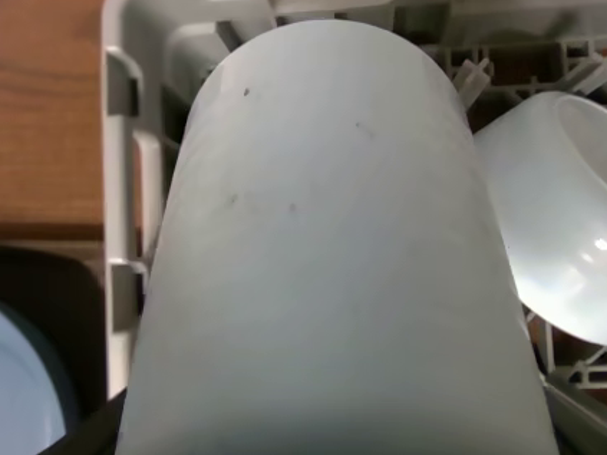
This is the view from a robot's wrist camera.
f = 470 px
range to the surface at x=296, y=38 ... 0.091m
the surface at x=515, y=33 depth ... 0.258m
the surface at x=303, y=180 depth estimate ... 0.071m
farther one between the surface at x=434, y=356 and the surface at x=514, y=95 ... The surface at x=514, y=95
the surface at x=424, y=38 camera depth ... 0.273m
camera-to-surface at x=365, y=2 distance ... 0.231m
